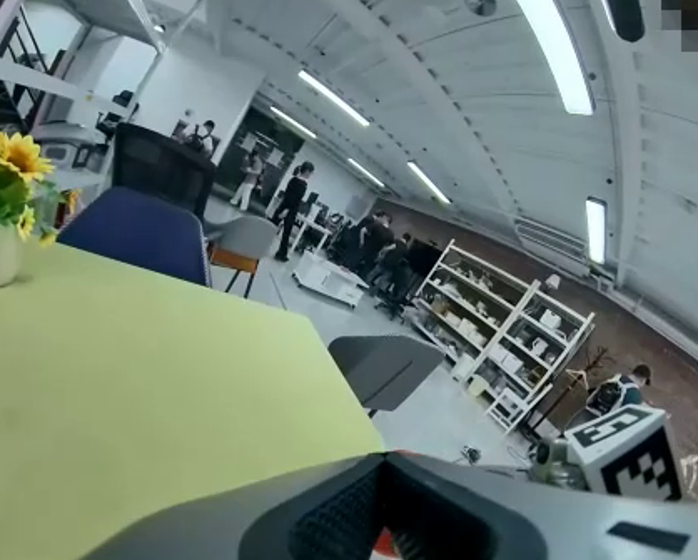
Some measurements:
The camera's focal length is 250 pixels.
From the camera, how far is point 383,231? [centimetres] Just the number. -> 446.3
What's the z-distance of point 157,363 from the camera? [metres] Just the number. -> 0.250
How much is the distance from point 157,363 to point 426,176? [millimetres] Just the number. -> 4641
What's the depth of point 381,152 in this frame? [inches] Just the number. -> 196.7
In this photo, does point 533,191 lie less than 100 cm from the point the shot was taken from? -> no
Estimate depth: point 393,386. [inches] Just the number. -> 35.4
